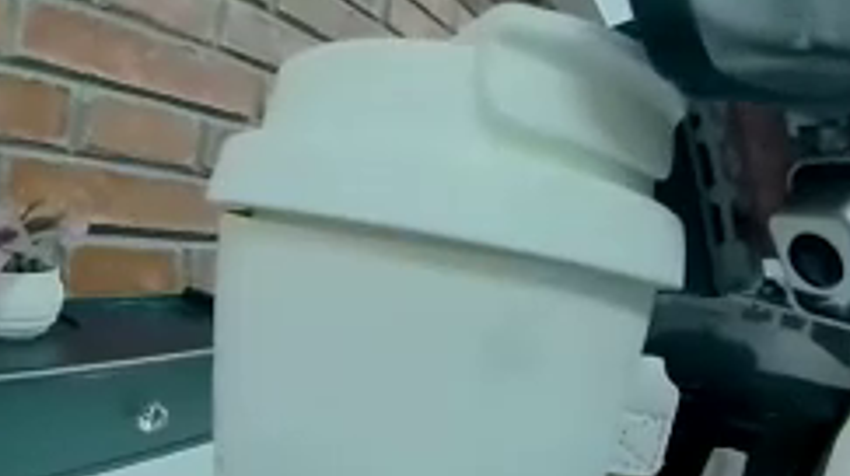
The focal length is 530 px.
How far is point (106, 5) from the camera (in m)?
0.365
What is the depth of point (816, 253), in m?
0.126
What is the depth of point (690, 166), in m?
0.151
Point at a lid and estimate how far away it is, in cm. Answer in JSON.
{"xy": [463, 166], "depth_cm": 5.7}
